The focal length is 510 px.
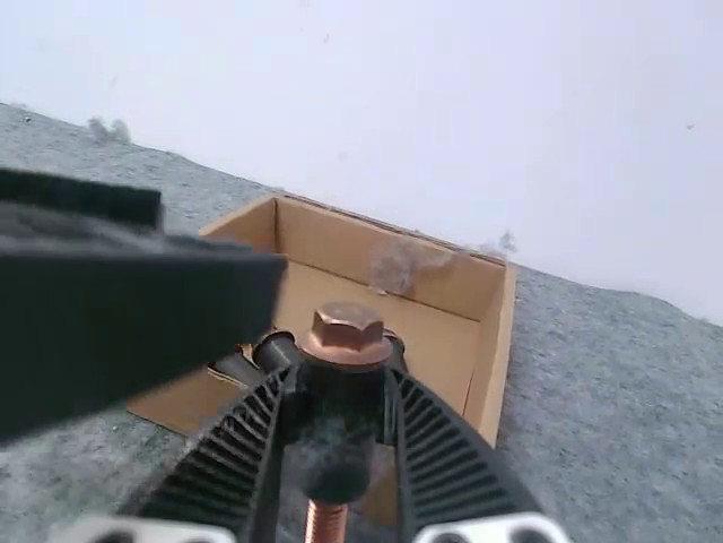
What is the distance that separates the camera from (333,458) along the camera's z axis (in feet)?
0.362

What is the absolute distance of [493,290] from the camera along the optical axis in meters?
0.290

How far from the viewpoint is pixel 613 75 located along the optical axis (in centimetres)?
34.1

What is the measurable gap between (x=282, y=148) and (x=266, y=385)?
1.120 feet

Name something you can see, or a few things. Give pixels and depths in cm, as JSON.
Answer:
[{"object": "box wall", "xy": [498, 327], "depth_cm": 23.0}]

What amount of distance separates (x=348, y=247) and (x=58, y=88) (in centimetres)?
34.4

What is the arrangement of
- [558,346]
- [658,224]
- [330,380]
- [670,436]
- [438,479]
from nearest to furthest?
[438,479] → [330,380] → [670,436] → [558,346] → [658,224]

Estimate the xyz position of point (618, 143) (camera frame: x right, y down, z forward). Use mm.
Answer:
(172, -90, 357)

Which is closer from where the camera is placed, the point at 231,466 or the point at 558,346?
the point at 231,466

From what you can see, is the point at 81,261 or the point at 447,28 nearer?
the point at 81,261

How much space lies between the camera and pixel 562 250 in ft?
1.301

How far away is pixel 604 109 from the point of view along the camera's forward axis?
35.1 centimetres

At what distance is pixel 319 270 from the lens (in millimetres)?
320

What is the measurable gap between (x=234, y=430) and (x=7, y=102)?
1.753 feet

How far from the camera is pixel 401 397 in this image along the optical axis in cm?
10.9

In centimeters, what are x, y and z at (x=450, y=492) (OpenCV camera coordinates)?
(1.3, 3.6, 8.3)

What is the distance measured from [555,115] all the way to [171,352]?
0.334m

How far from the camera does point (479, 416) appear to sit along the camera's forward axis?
183mm
